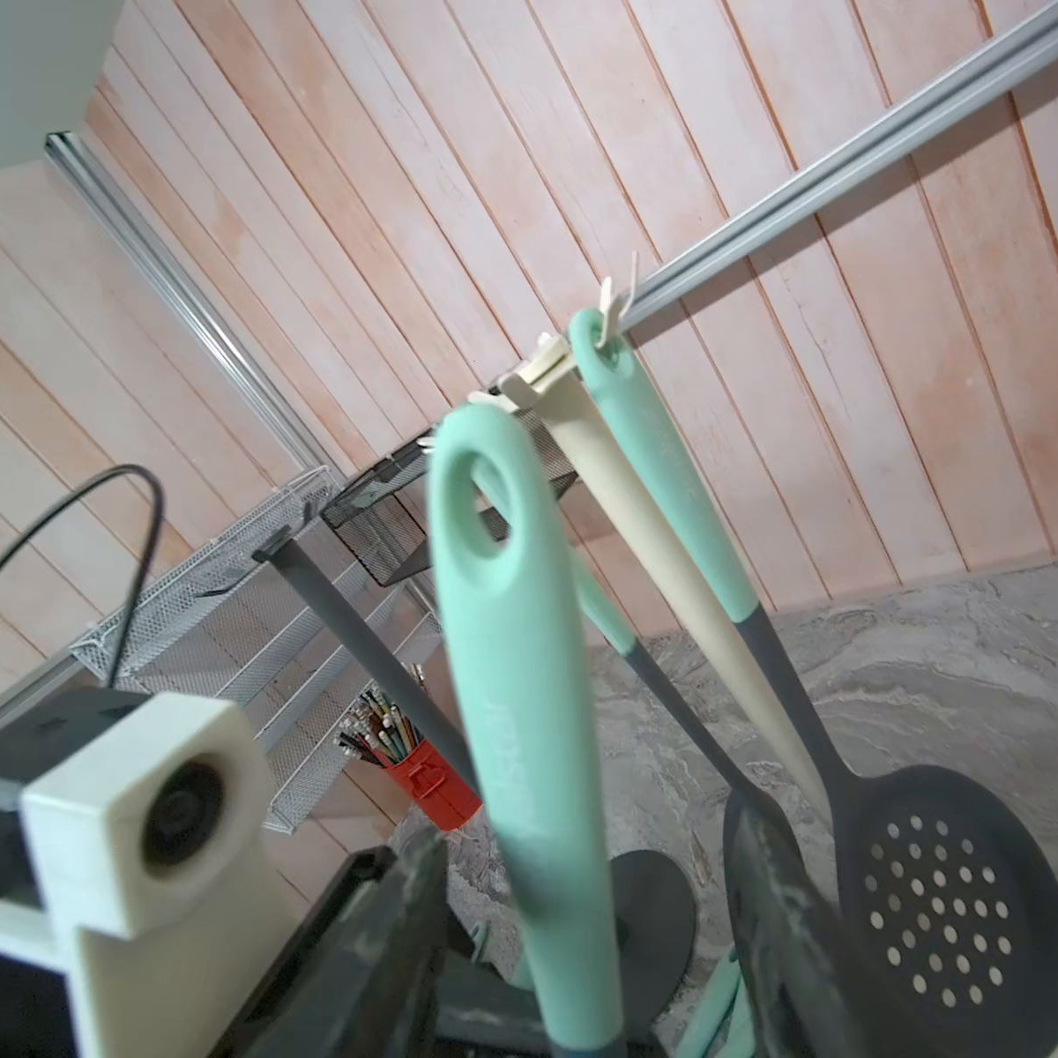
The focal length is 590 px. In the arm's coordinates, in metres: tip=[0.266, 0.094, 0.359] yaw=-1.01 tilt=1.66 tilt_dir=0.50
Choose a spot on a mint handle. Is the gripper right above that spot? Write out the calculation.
Mint handle: pixel (519, 685)
Going straight down, the gripper lands at: (601, 858)
Error right in the picture ≈ 0.007 m, after correcting for the viewing angle (in raw pixels, the point is left of the landing spot)
Error up in the picture ≈ 0.002 m
Picture right, in the arm's axes = (cos(yaw), sin(yaw)) = (cos(-1.01), sin(-1.01)) = (0.532, -0.847)
Picture up, in the arm's axes = (-sin(yaw), cos(yaw)) = (0.847, 0.532)
Move = error right · picture right + error up · picture up = 0.007 · (0.532, -0.847) + 0.002 · (0.847, 0.532) = (0.005, -0.005) m
Goal = tip + move = (0.266, 0.094) + (0.005, -0.005) = (0.271, 0.089) m
Length of the move = √(0.005² + (-0.005)²) = 0.007 m
Lined up (within 0.02 m)? 0.007 < 0.02, so yes
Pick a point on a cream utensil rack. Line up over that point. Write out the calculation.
Cream utensil rack: pixel (537, 368)
Going straight down, the gripper lands at: (601, 858)
Error right in the picture ≈ 0.011 m, after correcting for the viewing angle (in raw pixels, the point is left of the landing spot)
Error up in the picture ≈ 0.141 m
Picture right, in the arm's axes = (cos(yaw), sin(yaw)) = (cos(-1.01), sin(-1.01)) = (0.532, -0.847)
Picture up, in the arm's axes = (-sin(yaw), cos(yaw)) = (0.847, 0.532)
Move = error right · picture right + error up · picture up = 0.011 · (0.532, -0.847) + 0.141 · (0.847, 0.532) = (0.125, 0.066) m
Goal = tip + move = (0.266, 0.094) + (0.125, 0.066) = (0.391, 0.160) m
Length of the move = √(0.125² + 0.066²) = 0.141 m
Lined up already (within 0.02 m)? 0.141 ≥ 0.02, so no
